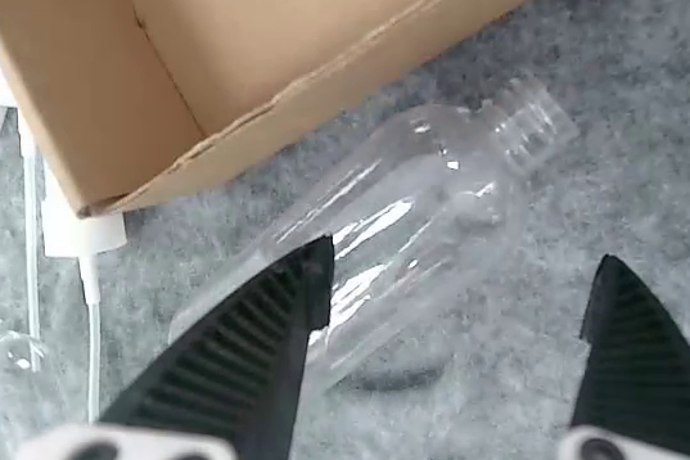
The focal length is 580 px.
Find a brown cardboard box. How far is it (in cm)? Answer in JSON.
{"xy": [183, 10], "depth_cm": 17.4}
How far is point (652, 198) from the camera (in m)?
0.137
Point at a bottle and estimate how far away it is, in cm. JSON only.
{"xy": [420, 210], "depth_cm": 15.5}
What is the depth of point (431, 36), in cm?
12.6
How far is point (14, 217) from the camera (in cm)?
19.7
